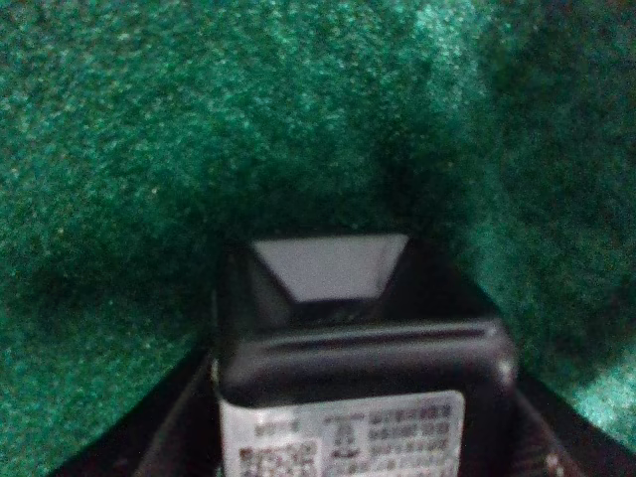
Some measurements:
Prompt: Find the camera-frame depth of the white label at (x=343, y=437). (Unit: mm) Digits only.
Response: 81

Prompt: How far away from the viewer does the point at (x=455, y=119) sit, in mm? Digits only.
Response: 111

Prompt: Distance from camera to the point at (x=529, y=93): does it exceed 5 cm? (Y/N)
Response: Y.

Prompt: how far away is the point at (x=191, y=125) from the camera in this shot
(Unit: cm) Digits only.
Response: 10.5

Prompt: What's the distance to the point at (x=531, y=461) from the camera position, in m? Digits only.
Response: 0.083

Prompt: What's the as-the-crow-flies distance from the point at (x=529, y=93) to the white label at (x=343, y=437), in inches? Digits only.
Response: 2.8

